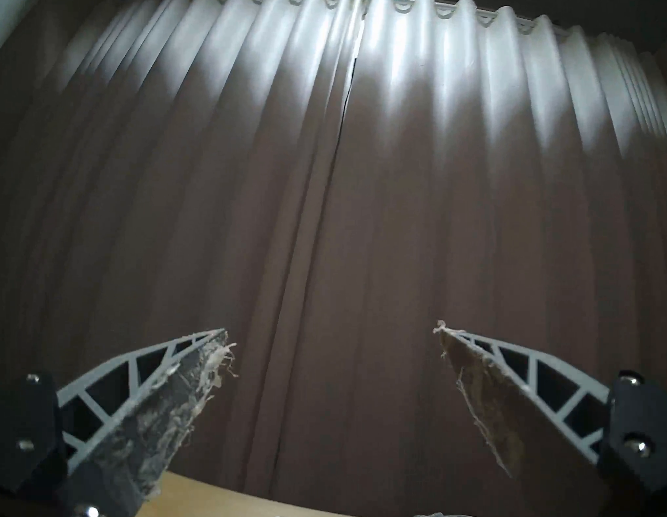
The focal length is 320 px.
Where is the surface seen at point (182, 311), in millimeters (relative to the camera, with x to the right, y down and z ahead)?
(-514, 182, 1065)

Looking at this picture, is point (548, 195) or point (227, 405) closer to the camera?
point (227, 405)

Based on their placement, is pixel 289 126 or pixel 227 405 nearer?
pixel 227 405

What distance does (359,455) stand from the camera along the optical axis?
3.146 feet

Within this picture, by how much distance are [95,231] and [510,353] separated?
4.758 feet

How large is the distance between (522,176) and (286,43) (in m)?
1.22

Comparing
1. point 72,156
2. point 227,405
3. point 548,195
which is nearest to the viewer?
point 227,405

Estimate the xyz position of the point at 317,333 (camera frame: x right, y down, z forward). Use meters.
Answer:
(-0.054, 0.245, 1.046)

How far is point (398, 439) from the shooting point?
96.8 centimetres

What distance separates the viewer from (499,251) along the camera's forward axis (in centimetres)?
112.6

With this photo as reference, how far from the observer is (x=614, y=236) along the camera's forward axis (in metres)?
1.08

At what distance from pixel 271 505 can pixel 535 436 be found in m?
0.49

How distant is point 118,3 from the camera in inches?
62.85

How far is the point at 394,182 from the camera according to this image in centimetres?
121.3

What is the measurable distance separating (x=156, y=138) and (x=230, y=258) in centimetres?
66.3

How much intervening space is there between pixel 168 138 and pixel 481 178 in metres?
1.29

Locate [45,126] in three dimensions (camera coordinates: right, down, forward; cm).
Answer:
(-144.8, -64.7, 132.9)

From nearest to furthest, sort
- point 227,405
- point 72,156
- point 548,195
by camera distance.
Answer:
point 227,405
point 548,195
point 72,156

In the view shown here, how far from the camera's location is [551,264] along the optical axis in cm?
108.2

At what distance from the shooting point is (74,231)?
115.5 centimetres

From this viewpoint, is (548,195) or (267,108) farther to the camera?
(267,108)

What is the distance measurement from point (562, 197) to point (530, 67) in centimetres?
73.4

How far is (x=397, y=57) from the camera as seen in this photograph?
1.39 meters
